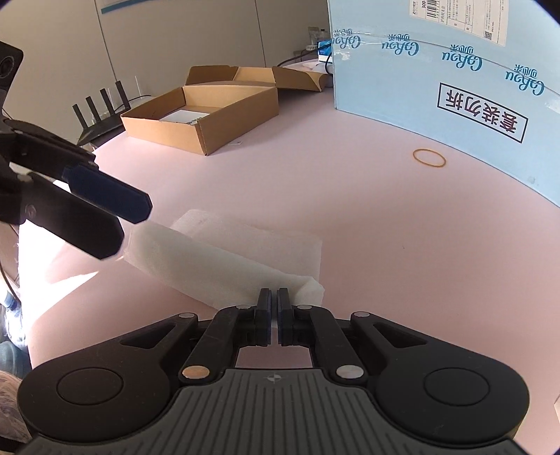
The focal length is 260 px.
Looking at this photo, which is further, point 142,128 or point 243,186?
point 142,128

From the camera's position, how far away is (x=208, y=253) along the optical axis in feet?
0.589

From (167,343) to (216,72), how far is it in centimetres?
65.3

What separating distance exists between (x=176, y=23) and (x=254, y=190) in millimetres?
1625

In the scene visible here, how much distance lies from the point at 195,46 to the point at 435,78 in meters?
1.635

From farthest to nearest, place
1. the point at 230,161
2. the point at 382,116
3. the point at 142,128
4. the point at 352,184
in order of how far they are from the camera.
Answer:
the point at 142,128, the point at 382,116, the point at 230,161, the point at 352,184

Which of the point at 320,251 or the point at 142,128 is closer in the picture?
the point at 320,251

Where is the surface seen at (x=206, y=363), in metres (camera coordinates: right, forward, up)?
(-0.017, 0.061, -0.034)

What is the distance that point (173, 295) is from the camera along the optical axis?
184 mm

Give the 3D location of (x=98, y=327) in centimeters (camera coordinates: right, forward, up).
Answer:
(-14.0, 16.8, -7.5)

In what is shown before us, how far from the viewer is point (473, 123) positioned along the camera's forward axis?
239 millimetres

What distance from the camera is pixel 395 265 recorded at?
0.577 feet

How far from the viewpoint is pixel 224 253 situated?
0.181m

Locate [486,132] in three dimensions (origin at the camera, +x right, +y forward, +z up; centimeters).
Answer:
(27.5, 23.1, 13.0)

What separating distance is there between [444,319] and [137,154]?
450 mm

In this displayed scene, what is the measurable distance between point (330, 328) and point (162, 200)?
0.811ft

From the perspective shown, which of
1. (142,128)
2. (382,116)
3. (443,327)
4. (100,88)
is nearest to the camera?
(443,327)

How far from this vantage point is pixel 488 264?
15.8 cm

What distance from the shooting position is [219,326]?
0.082 metres

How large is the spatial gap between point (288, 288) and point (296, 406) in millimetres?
101

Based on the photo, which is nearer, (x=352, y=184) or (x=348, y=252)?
(x=348, y=252)

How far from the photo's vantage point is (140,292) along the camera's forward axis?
189mm

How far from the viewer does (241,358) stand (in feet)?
0.476
